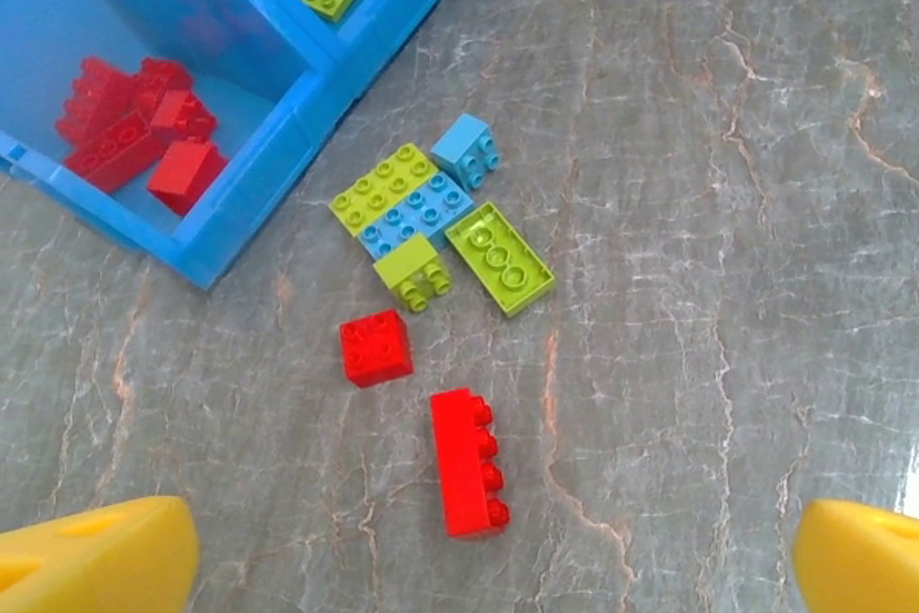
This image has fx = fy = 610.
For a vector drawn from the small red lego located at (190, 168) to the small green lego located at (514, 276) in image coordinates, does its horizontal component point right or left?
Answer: right
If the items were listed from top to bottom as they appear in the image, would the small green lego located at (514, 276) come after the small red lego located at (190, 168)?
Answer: yes
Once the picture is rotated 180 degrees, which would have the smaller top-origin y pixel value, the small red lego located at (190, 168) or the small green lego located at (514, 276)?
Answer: the small green lego
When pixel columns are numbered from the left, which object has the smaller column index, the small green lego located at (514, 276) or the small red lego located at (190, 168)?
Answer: the small red lego
